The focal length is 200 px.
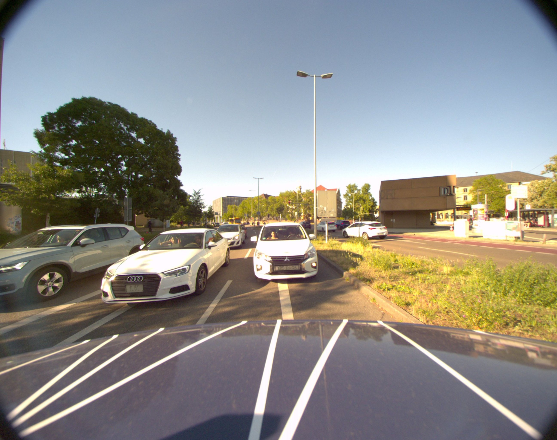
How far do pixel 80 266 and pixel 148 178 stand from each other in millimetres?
25870

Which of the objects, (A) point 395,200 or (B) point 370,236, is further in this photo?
(A) point 395,200

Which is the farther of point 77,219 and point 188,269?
point 77,219

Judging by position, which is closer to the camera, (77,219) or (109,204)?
(109,204)

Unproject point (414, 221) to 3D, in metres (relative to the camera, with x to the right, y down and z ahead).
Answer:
(21.90, -0.06, 31.83)

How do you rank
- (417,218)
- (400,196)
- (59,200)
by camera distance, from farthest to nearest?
(417,218), (400,196), (59,200)

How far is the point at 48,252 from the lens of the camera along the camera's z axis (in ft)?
14.9

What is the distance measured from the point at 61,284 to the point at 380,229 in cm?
1602

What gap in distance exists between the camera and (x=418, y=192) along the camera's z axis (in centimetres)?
2865

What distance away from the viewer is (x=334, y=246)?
11.3m

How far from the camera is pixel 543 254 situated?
857 cm

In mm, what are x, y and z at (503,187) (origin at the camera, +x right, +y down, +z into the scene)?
(91066, -14028, 79532)

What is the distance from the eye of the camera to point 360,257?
324 inches

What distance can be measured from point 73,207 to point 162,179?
21.8 m

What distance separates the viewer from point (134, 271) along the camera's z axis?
146 inches

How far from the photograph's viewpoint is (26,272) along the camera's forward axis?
3.87 m

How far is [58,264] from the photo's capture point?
14.5 ft

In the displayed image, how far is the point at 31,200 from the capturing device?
9.06 meters

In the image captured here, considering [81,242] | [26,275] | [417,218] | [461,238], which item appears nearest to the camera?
[26,275]

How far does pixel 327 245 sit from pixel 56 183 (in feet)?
45.8

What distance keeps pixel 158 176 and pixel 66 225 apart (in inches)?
583

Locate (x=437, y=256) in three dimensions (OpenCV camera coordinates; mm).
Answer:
(7031, 1536, 8714)

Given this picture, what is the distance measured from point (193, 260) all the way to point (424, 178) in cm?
3385
